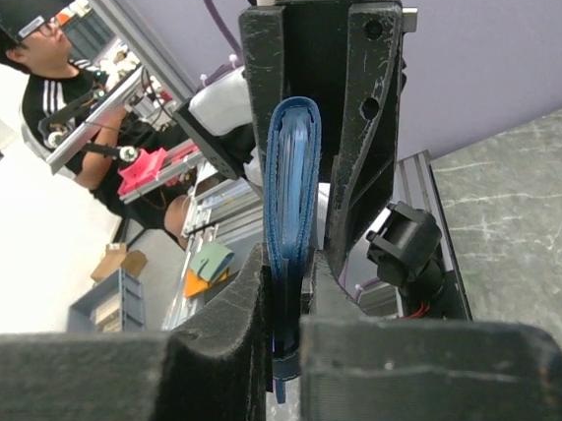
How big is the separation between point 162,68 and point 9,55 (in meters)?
1.033

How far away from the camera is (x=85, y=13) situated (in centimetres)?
386.2

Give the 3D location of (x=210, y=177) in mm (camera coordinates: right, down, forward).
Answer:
(-197, -93, 1221)

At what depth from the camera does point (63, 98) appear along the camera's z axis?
58.54 inches

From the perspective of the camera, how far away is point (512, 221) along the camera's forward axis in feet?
1.924

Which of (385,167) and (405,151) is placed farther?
(405,151)

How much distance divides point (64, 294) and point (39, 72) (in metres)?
1.613

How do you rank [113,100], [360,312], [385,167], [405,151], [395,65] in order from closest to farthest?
[360,312] < [395,65] < [385,167] < [405,151] < [113,100]

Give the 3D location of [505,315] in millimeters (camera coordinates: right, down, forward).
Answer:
(277, 129, 507)

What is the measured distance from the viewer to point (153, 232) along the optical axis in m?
3.046

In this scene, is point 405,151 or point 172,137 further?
point 172,137

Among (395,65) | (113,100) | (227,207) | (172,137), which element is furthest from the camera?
(172,137)

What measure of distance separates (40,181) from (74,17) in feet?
5.966

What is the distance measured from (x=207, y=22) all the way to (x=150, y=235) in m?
2.573

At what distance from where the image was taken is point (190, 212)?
1164 millimetres

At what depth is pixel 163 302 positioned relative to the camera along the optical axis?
7.869 feet

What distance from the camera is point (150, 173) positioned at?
140.2 centimetres

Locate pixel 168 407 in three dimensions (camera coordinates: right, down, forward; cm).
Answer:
(-0.9, 1.5, 3.4)

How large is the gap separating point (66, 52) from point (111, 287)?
5.031ft

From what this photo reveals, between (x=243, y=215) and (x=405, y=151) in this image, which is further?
(x=243, y=215)

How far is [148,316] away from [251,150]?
2.064m

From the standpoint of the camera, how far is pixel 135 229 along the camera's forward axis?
10.664 ft

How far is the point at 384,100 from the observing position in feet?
0.603
